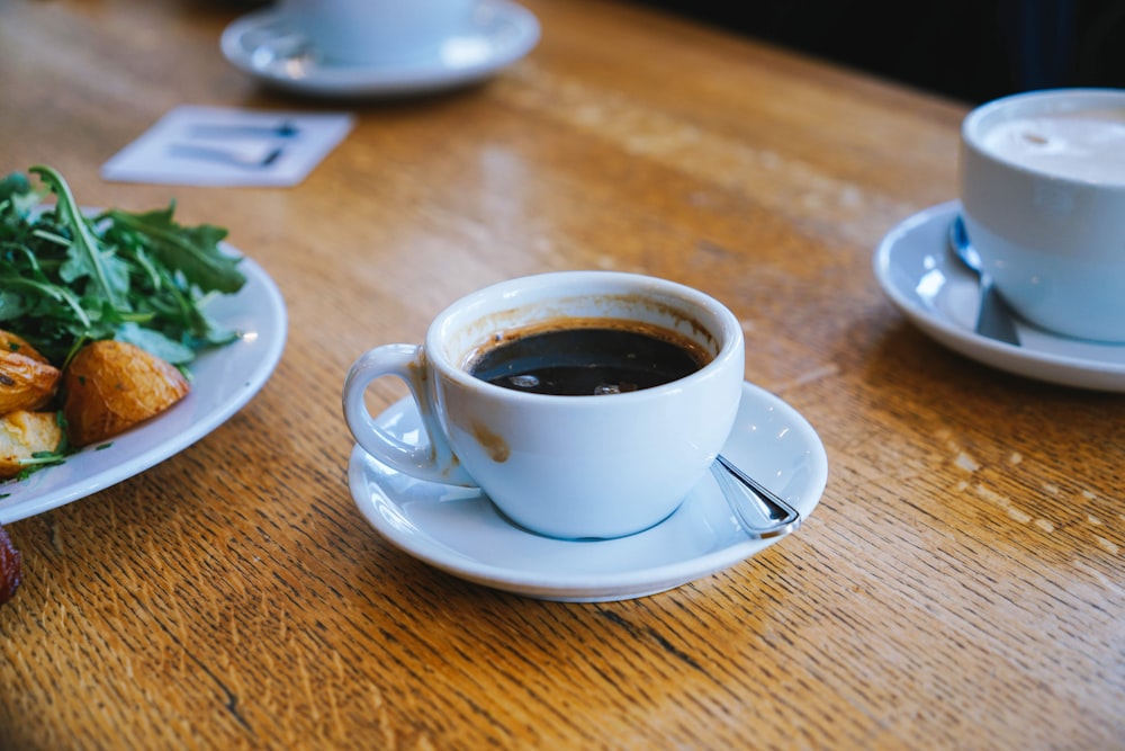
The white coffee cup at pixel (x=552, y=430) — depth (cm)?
Roughly 42.2 cm.
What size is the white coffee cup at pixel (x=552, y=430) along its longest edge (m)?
Roughly 0.113 m.
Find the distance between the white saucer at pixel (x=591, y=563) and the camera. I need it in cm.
Roughly 43.7 cm.
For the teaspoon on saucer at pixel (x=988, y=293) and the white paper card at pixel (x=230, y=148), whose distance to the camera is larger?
The white paper card.
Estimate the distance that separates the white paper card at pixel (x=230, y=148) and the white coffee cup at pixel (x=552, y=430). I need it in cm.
Roughly 45.1 cm.
